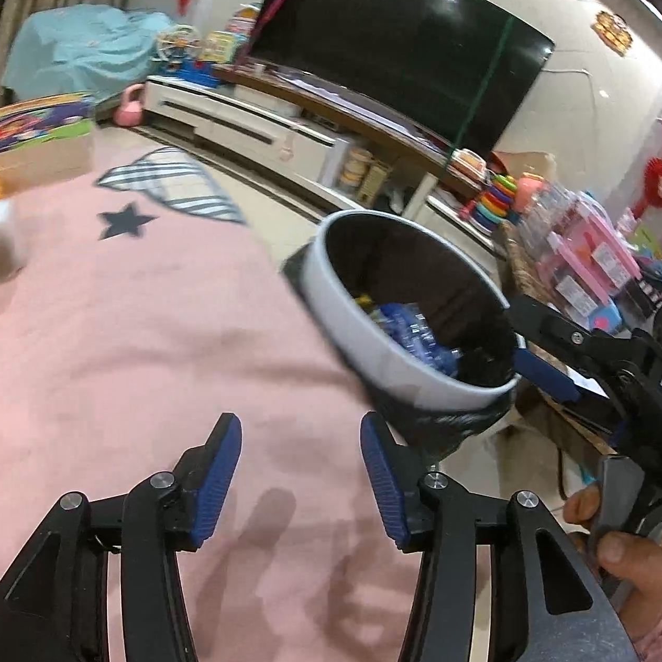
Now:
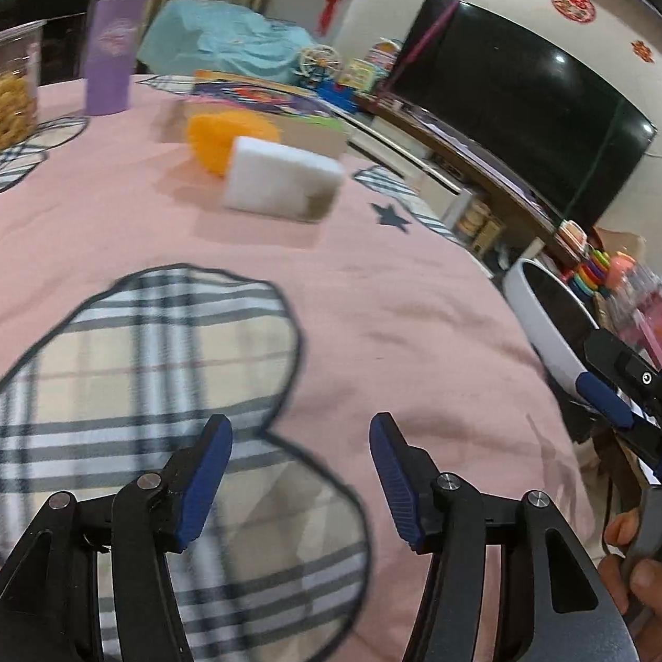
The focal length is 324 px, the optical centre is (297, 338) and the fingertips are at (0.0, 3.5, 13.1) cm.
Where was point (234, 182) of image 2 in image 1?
out of view
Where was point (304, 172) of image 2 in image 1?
out of view
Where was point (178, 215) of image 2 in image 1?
out of view
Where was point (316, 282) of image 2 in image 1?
out of view
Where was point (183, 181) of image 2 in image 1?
out of view
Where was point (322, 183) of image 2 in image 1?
out of view
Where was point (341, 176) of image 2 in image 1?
[1, 225]
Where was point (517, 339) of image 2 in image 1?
[296, 350]
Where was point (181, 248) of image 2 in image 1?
out of view
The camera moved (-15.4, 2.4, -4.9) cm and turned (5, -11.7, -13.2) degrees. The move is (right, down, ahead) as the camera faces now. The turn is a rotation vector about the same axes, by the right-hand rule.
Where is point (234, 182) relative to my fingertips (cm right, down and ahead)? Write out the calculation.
Match in image 1: out of view, so can't triangulate
Estimated depth: about 20.0 cm
Right of the camera: about -4.3 cm
Down from the camera: about -10.7 cm
Offset = (right, down, depth) - fingertips = (-4.3, -10.7, 20.0) - (0.0, 3.5, 13.1) = (-4.3, -14.2, 6.9) cm
If I closed now, would that point be between the fingertips? no
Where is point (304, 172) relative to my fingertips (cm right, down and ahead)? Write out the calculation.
Match in image 1: out of view, so can't triangulate
Estimated depth: about 19.9 cm
Right of the camera: about 0.4 cm
Down from the camera: about -11.3 cm
Offset = (right, down, depth) - fingertips = (0.4, -11.3, 19.9) - (0.0, 3.5, 13.1) = (0.4, -14.8, 6.8) cm
If I closed now, would that point be between the fingertips? no
